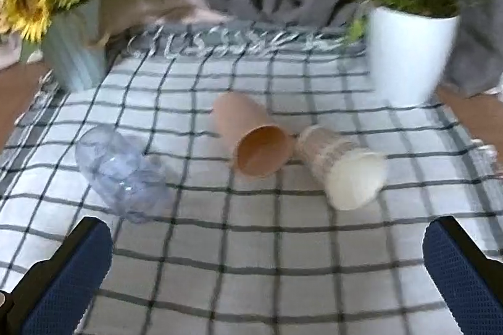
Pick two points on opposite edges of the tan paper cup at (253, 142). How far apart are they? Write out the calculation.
Actual span: about 12.1 cm
Opposite edges: (213, 104), (279, 167)
Span in the image = sqrt((279 - 213)^2 + (167 - 104)^2) = 91 px
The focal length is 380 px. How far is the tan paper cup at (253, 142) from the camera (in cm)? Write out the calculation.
Depth = focal length * actual span / span in the image = 380 * 12.1 / 91 = 50.5 cm
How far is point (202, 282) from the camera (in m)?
0.338
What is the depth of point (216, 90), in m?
0.618
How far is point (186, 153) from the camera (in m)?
0.494
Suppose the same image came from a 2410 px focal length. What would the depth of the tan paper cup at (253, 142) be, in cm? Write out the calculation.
Depth = focal length * actual span / span in the image = 2410 * 12.1 / 91 = 320.5 cm
